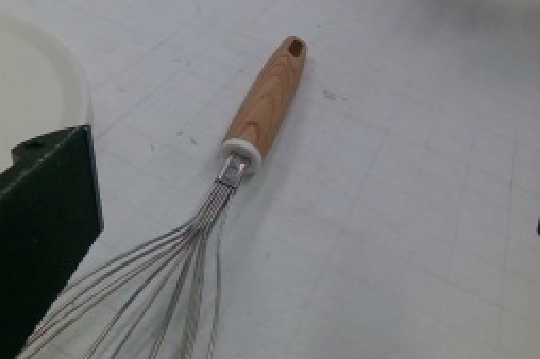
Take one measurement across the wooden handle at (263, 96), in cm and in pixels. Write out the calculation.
Actual size ≈ 2.4 cm
Edge pixels: (249, 89), (289, 109)
Size in pixels = √((289 - 249)² + (109 - 89)²) = 45 px
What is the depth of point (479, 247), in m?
0.214
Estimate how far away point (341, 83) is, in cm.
29.8
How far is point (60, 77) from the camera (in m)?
0.243
